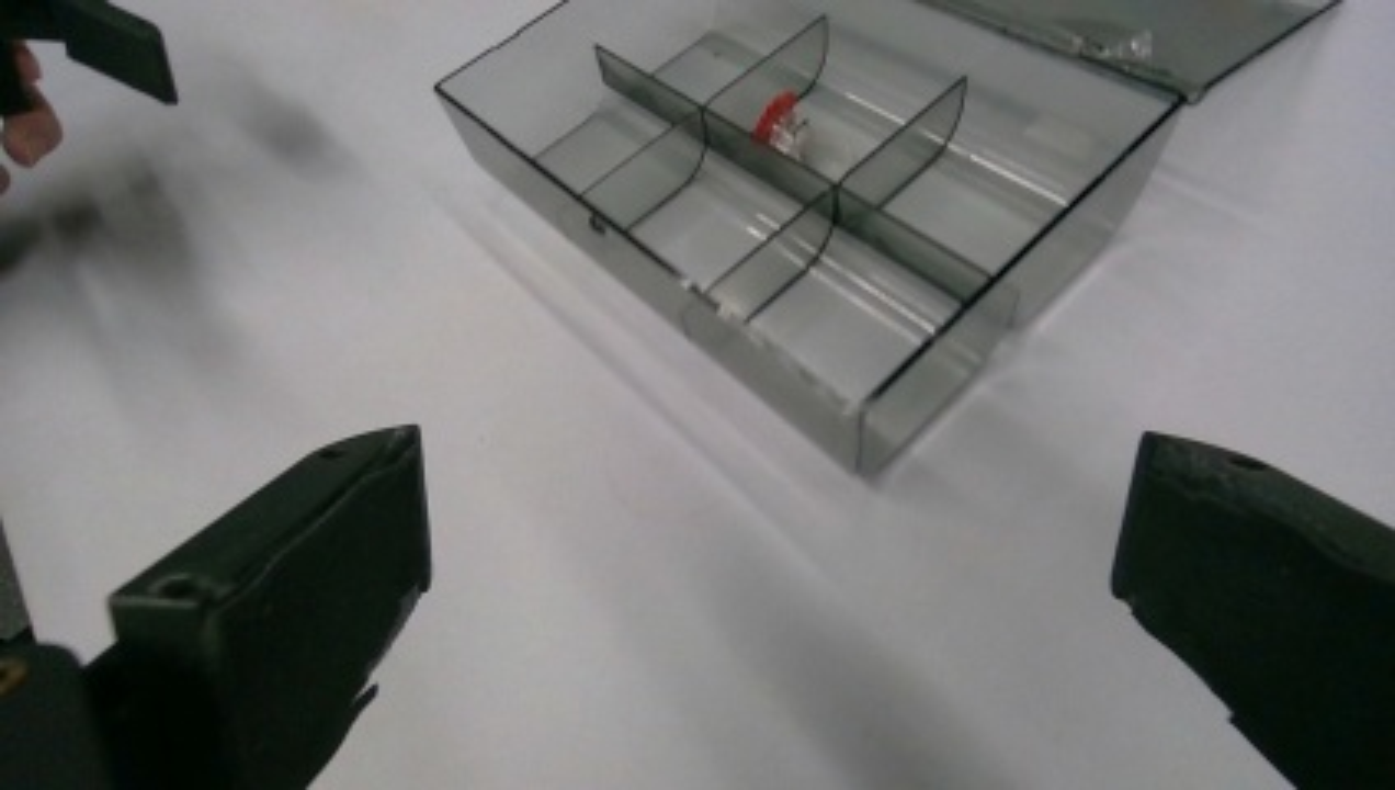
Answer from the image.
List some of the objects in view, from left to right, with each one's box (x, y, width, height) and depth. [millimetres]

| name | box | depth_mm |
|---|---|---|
| clear plastic compartment box | [438, 0, 891, 474] | 214 |
| small red object | [753, 92, 46, 53] | 257 |

